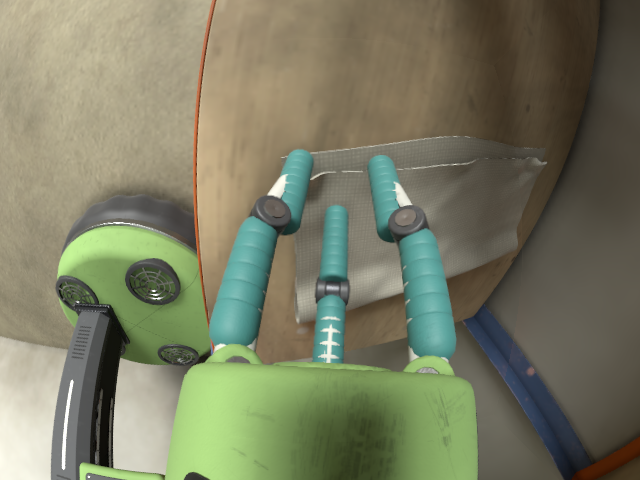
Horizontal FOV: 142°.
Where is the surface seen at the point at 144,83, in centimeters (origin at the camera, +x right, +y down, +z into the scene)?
(-41.8, -37.3, 43.3)

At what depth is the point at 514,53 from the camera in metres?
0.13

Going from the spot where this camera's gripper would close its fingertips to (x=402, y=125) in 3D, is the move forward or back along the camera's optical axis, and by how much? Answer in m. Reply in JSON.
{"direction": "forward", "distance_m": 0.026}

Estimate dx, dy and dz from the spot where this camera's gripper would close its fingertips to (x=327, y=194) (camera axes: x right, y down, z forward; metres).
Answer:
(-0.005, -0.007, 0.039)

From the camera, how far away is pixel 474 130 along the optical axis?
6.73 inches

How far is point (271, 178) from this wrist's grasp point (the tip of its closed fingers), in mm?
47

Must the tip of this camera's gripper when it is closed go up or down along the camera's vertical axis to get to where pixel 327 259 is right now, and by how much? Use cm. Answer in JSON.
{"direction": "down", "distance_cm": 3.2}

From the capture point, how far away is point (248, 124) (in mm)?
127

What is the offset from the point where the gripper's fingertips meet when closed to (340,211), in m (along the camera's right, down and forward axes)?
(0.002, 0.007, 0.017)

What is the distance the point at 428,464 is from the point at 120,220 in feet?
2.15

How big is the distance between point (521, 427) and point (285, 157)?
1.809ft

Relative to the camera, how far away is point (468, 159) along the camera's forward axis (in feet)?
0.61

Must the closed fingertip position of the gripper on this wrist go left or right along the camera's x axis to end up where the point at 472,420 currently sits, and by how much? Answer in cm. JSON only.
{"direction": "right", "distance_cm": 2.2}

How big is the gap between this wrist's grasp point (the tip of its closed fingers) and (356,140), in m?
0.05

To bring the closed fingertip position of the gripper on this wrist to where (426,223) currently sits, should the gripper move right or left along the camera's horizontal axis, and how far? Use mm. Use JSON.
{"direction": "right", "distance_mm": 27}

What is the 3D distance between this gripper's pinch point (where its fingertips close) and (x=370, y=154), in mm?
51

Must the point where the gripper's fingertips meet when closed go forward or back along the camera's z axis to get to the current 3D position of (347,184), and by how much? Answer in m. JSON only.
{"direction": "forward", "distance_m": 0.039}

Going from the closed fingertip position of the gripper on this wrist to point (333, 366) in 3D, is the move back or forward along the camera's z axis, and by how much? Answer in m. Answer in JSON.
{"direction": "back", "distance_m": 0.074}

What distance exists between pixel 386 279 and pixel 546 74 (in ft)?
0.92

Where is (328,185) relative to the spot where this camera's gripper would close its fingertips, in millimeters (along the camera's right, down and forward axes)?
(-4, -12, 35)
